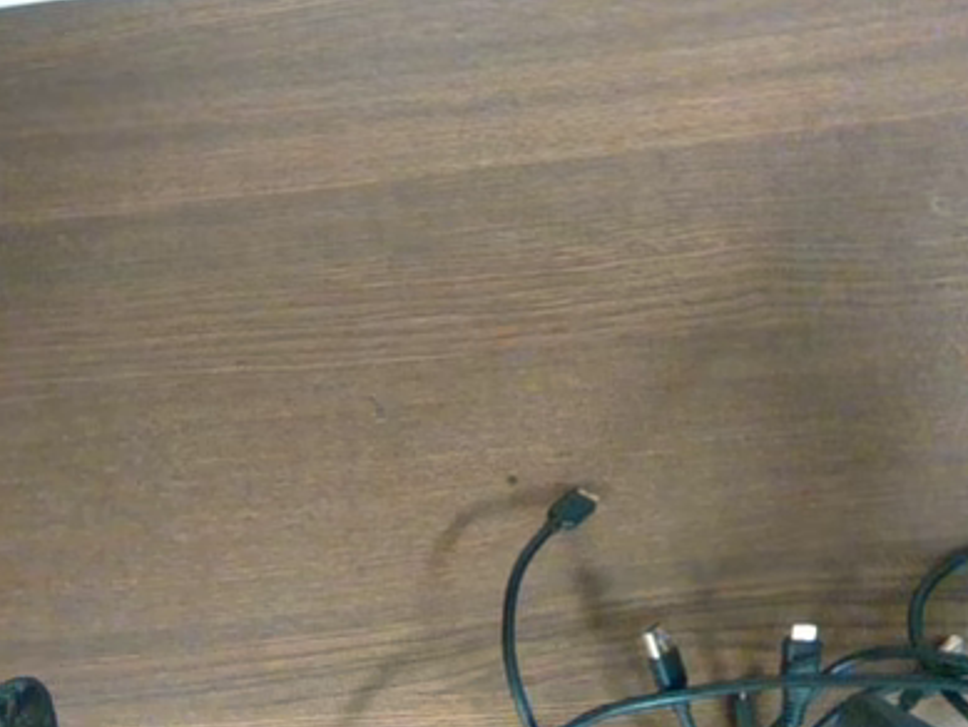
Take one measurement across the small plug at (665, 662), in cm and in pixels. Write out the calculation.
True size ≈ 3.2 cm
Endpoints: (652, 626), (675, 689)
Size in the image = √((675 - 652)² + (689 - 626)²) = 67 px
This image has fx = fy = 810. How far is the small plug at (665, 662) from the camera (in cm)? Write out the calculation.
Distance from the camera = focal length · true size / size in the image = 810 · 3.2 / 67 = 38.7 cm
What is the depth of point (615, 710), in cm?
36.0
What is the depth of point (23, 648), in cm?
41.8
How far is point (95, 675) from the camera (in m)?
0.412
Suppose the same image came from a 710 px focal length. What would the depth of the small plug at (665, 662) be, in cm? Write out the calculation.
Distance from the camera = focal length · true size / size in the image = 710 · 3.2 / 67 = 33.9 cm
